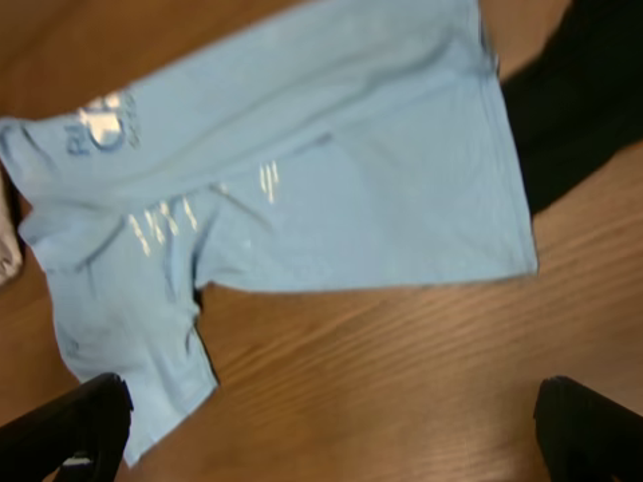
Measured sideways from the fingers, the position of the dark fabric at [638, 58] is 0.235 m to the right.
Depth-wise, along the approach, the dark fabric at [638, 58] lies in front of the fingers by 0.292 m.
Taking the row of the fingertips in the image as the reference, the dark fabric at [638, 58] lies above it.
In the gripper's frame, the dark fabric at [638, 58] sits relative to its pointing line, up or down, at 0.061 m up.
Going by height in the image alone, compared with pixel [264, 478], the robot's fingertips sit higher.
